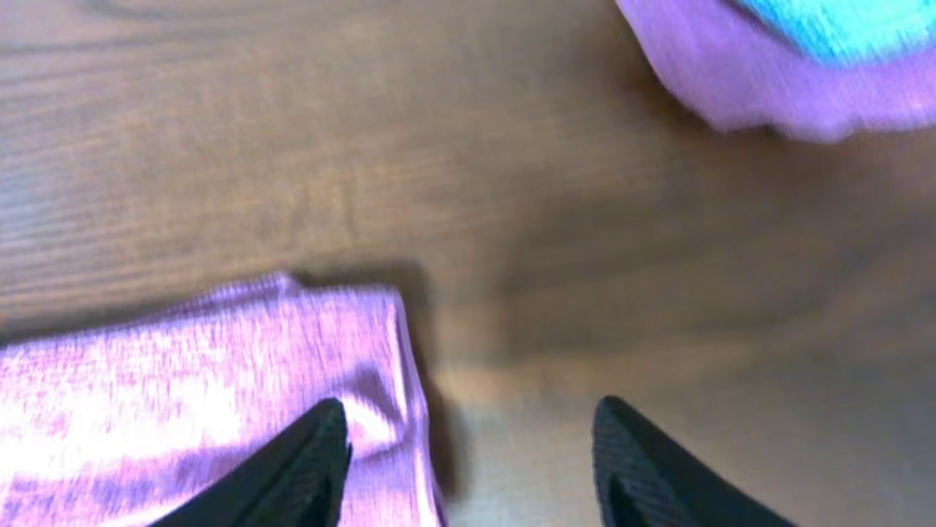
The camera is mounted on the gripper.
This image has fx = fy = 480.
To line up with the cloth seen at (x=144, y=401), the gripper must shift left.
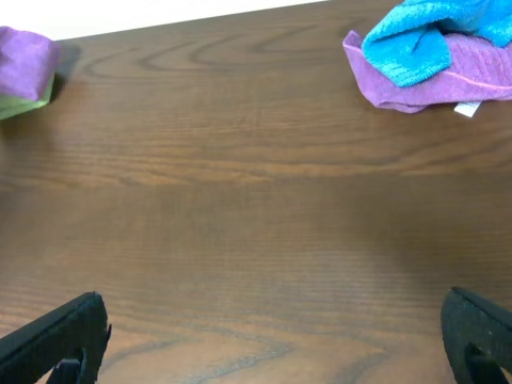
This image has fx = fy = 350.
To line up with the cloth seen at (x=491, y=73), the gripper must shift right.
